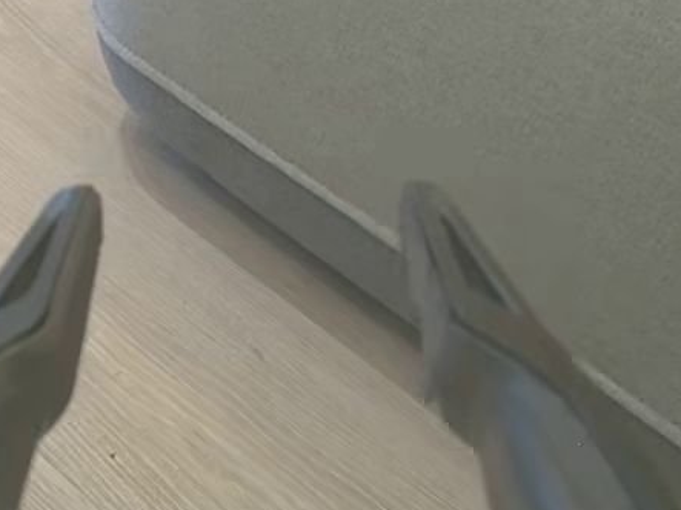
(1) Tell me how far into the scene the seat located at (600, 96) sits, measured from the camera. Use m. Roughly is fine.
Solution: It's about 0.37 m away.
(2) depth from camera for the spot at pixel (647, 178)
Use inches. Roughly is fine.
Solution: Depth: 15 in.
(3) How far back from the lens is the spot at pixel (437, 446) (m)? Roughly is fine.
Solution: Maybe 0.54 m.
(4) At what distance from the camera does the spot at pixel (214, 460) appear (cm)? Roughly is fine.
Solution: 48 cm or so.
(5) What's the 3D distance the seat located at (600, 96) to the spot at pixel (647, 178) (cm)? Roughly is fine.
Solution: I'd say 5 cm.
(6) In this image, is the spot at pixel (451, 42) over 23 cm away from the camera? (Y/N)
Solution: Y.
